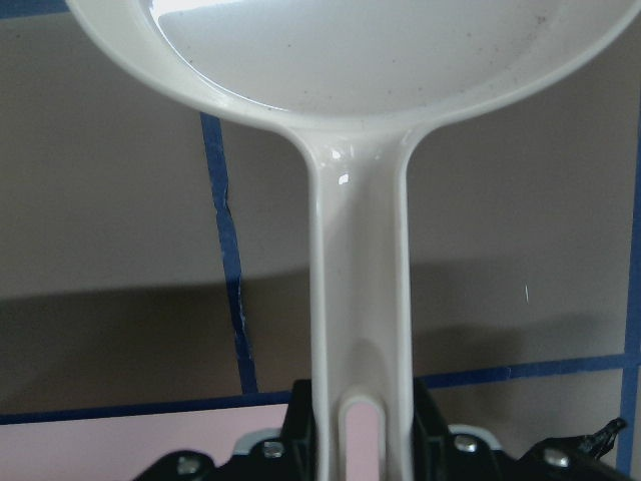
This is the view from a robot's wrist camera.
* **straight-line distance the spot at 544,211 to the spot at 68,300 (metres):** 0.28
* **estimated depth of the spot at 180,214 (metres):** 0.27
* **estimated depth of the spot at 289,350 (metres):** 0.28
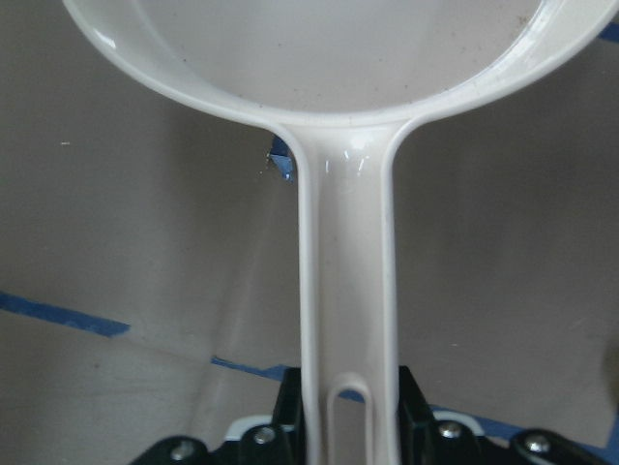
* **straight-line distance the spot at 574,247 to the spot at 222,210 (metres):** 0.22
* **estimated depth of the spot at 222,210 (metres):** 0.28
* **estimated depth of the spot at 548,289 (metres):** 0.28
